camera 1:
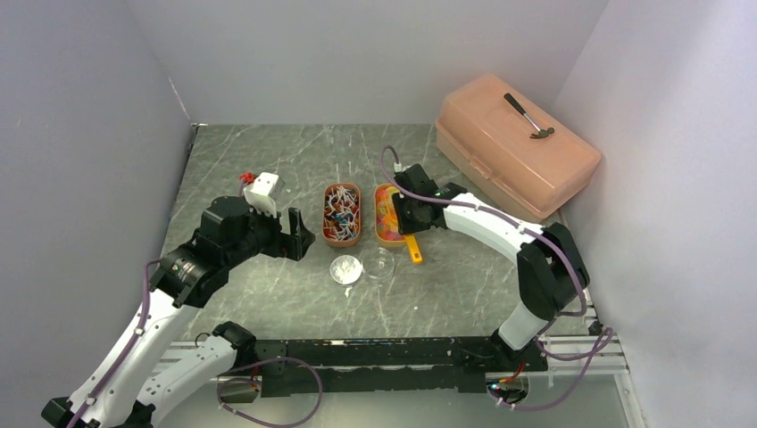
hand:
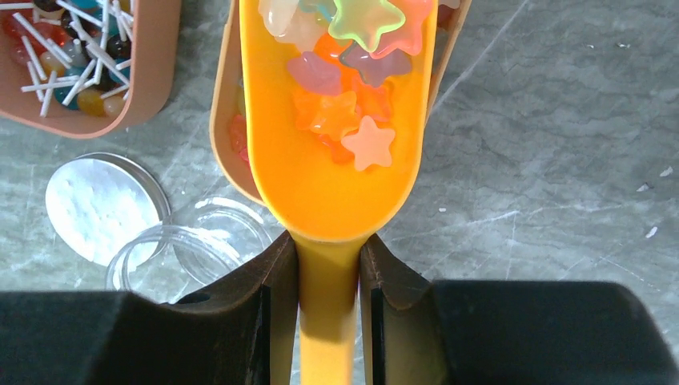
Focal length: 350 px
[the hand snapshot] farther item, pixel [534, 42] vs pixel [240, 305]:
Pixel [534, 42].
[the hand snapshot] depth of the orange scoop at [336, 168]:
13 cm.
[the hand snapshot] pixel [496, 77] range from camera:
19 cm.
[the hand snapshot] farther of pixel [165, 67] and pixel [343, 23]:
Pixel [165, 67].
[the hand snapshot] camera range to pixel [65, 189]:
23 cm.
